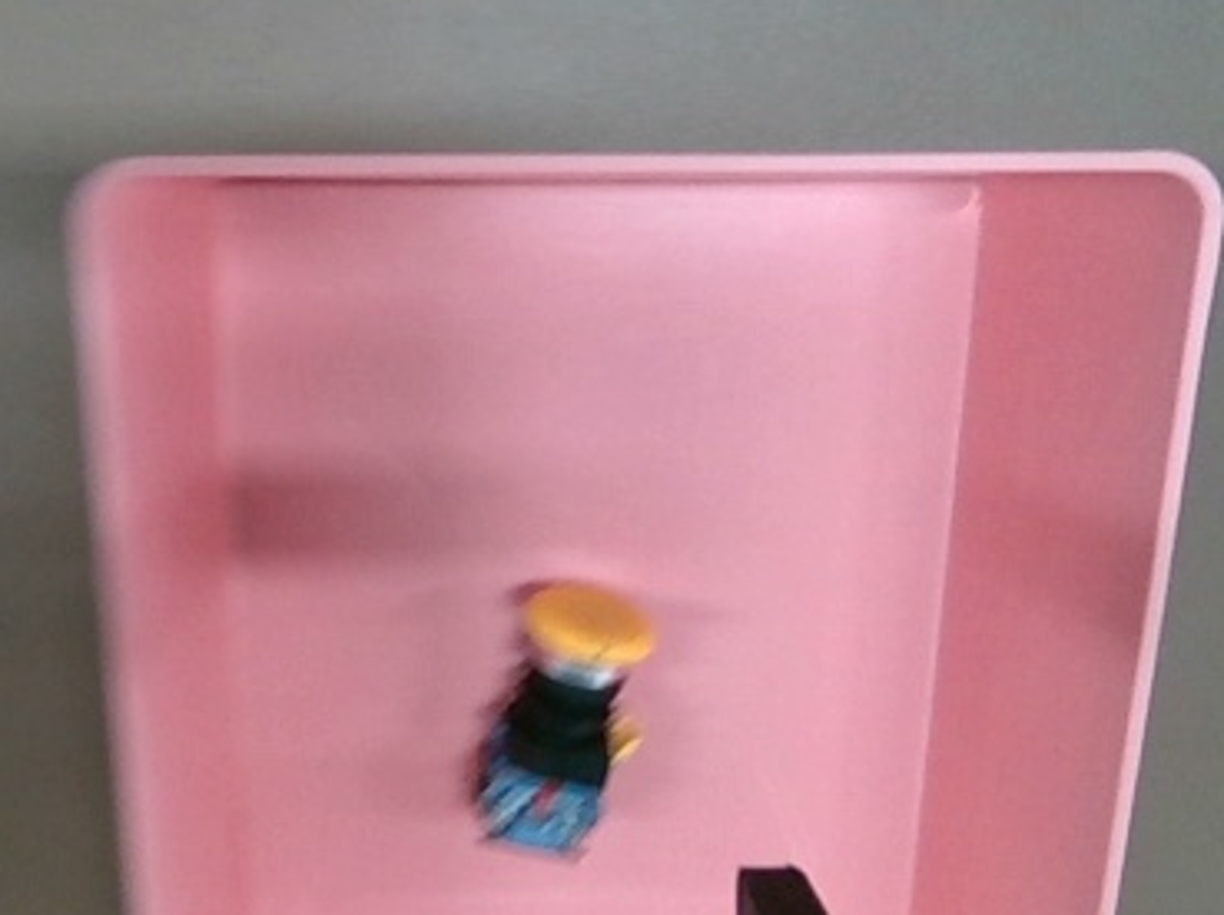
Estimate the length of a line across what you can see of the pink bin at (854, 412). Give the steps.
True span ≈ 24.1 cm
Edge pixels: (107, 686), (1146, 686)
Span in the image = 1146 − 107 = 1039 px
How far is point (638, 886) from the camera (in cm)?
42.7
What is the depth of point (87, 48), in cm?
35.9
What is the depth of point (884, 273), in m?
0.372
